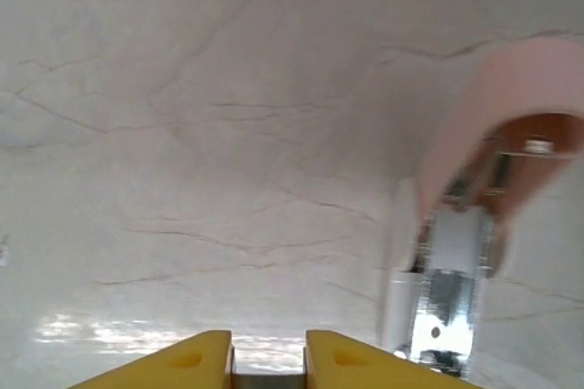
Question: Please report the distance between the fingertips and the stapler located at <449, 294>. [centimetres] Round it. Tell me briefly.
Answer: The gap is 7 cm.

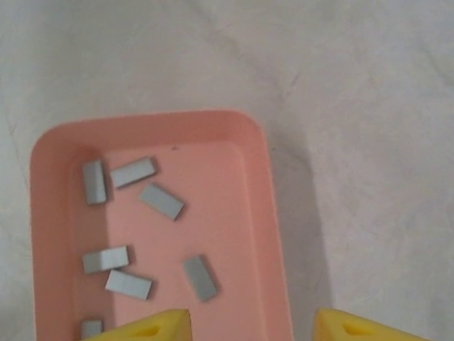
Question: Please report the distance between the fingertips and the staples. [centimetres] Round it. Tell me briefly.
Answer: The gap is 18 cm.

